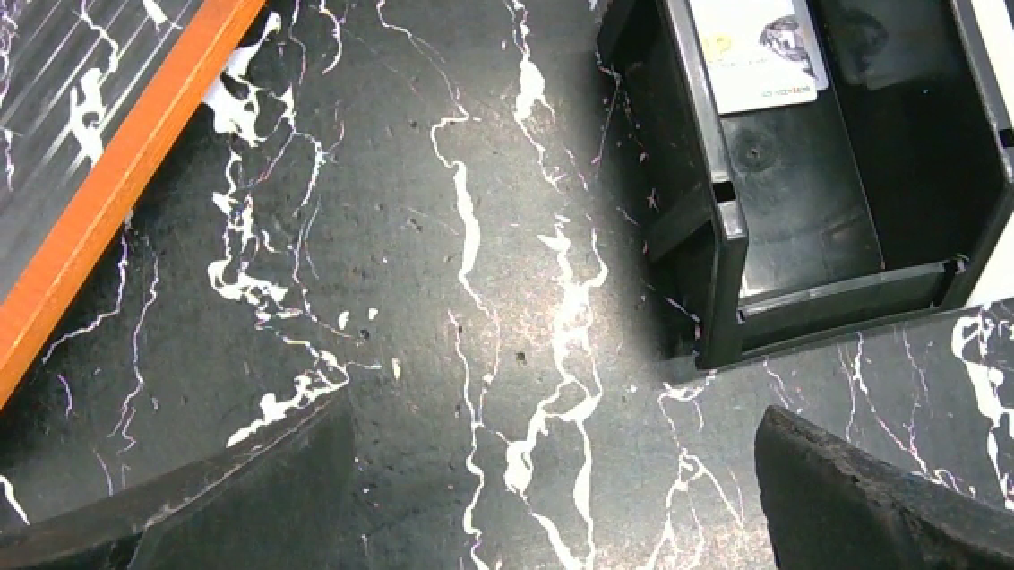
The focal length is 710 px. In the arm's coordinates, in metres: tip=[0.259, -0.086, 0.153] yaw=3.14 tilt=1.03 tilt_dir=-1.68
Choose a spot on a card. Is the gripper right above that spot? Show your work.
Card: pixel (758, 38)
Spot straight below the gripper: (497, 427)
Gap right in the picture ≈ 0.117 m
Gap up in the picture ≈ 0.177 m
Picture right, in the arm's axes = (cos(yaw), sin(yaw)) = (cos(3.14), sin(3.14)) = (-1.000, 0.002)
Picture up, in the arm's axes = (-sin(yaw), cos(yaw)) = (-0.002, -1.000)
Move = gap right * picture right + gap up * picture up = 0.117 * (-1.000, 0.002) + 0.177 * (-0.002, -1.000) = (-0.117, -0.177) m
New position = tip + move = (0.259, -0.086) + (-0.117, -0.177) = (0.142, -0.263) m
Distance to move = sqrt((-0.117)^2 + (-0.177)^2) = 0.212 m
Lined up (within 0.02 m)? 0.212 >= 0.02, so no
